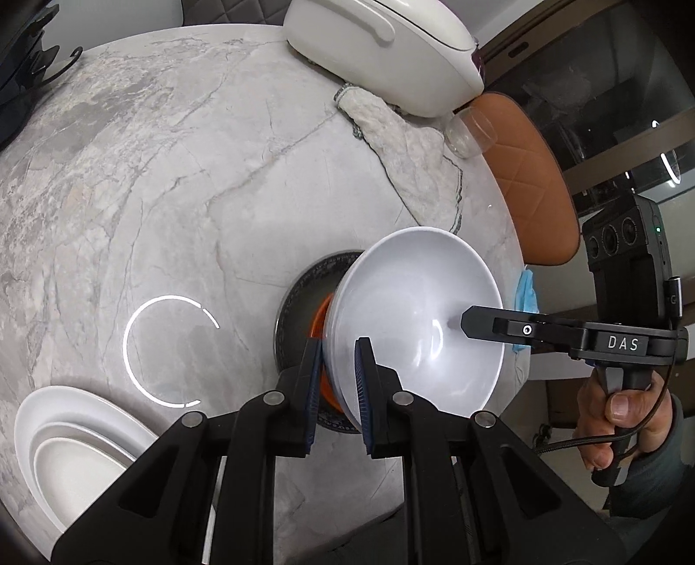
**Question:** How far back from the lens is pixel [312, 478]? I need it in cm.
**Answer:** approx. 20.6 cm

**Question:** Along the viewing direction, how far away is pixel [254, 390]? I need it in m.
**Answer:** approx. 0.207 m

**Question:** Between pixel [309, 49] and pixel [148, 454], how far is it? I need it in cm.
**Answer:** approx. 44.7 cm

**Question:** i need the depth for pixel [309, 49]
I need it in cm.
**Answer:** approx. 28.1 cm

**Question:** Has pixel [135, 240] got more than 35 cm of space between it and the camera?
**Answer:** no

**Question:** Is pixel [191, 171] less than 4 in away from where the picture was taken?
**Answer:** no

